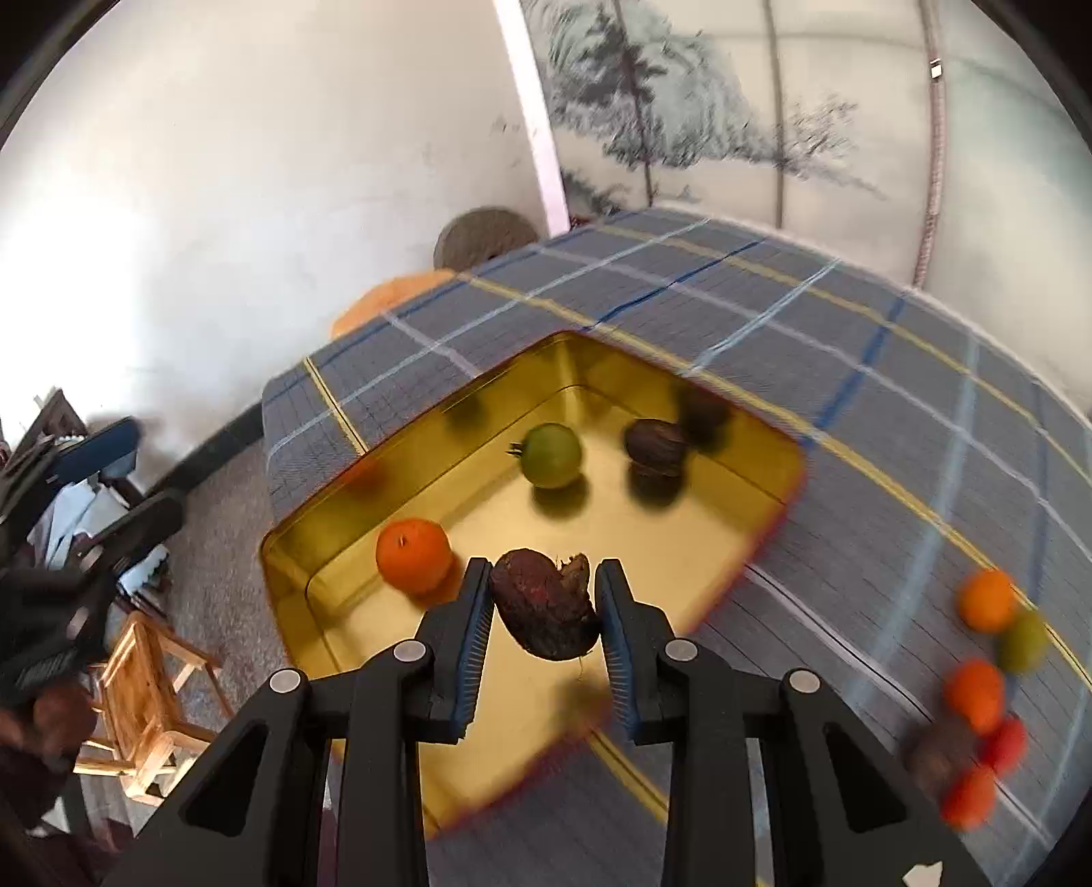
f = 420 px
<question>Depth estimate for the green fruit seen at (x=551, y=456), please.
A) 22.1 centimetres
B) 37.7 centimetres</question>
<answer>A)</answer>
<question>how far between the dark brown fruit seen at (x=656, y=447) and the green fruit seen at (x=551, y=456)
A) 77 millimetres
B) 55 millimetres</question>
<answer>B)</answer>
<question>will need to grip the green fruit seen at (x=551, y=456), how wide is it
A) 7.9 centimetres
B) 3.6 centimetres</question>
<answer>B)</answer>
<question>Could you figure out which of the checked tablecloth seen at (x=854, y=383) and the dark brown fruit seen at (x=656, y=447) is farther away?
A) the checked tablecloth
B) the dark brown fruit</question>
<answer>A)</answer>
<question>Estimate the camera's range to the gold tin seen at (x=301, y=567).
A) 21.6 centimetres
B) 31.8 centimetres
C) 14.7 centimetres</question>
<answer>A)</answer>
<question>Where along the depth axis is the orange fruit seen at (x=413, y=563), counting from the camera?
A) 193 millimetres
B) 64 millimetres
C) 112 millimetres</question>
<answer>A)</answer>
